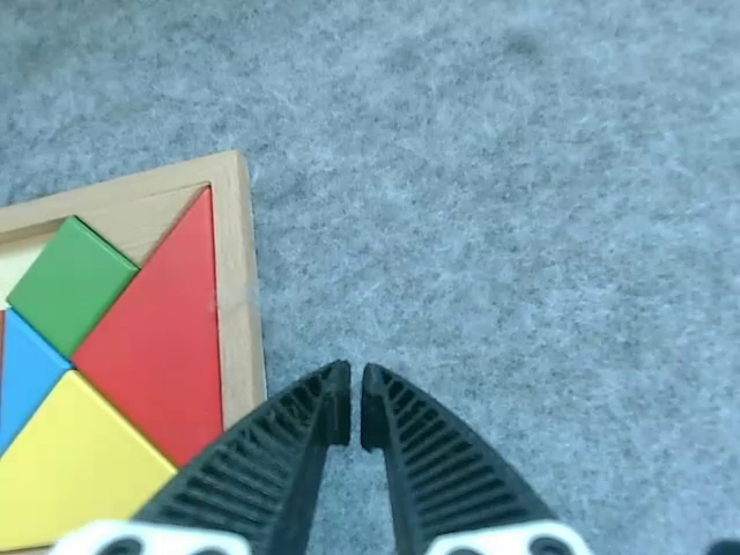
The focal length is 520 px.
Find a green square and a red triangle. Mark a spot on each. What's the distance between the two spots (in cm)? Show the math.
Green square: at (78, 276), depth ≈ 16.9 cm
Red triangle: at (150, 355), depth ≈ 15.8 cm
Gap in the image plane ≈ 3.7 cm
Depth gap = 16.9 − 15.8 = 1.1 cm
Distance = √(gap in the image plane² + depth gap²) = √(3.7² + 1.1²) = 3.9 cm
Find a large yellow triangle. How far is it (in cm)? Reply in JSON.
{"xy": [78, 467], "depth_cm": 15.3}
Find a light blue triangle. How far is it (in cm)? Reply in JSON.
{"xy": [35, 367], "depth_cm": 16.4}
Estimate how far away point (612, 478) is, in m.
0.133
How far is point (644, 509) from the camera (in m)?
0.129
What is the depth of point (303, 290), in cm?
16.3
